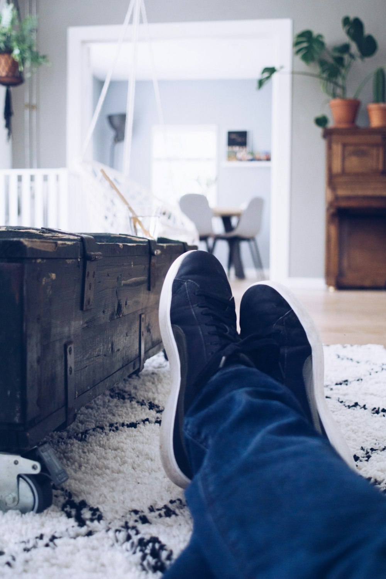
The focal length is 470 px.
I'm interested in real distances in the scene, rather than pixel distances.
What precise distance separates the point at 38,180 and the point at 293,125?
2.03 m

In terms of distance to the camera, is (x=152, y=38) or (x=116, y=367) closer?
(x=116, y=367)

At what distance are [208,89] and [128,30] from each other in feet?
8.96

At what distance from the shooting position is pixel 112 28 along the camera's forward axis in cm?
368

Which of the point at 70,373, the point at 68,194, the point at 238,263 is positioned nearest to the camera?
the point at 70,373

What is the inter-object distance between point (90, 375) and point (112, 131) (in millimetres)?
6078

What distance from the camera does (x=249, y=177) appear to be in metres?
6.15

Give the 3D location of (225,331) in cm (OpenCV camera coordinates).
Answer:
(5, 6, 67)

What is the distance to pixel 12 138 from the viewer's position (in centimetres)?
385

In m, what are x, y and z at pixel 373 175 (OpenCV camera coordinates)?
(1.31, -0.83, 3.44)

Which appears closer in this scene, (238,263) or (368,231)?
(368,231)

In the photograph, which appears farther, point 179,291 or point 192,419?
point 179,291

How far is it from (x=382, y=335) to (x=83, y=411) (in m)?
1.20

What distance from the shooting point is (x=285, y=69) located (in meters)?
3.64

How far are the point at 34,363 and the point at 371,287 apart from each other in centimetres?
350

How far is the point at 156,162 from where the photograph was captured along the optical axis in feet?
20.9

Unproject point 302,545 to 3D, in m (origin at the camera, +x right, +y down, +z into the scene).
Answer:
(0.07, 0.17, 0.31)

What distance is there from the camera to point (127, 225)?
2.01 metres

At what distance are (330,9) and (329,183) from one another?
1.35 m

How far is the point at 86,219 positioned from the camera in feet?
10.4

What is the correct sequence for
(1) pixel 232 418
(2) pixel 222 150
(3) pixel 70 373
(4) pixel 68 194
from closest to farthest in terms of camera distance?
(1) pixel 232 418, (3) pixel 70 373, (4) pixel 68 194, (2) pixel 222 150

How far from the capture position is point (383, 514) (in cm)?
31

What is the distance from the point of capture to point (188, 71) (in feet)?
19.5
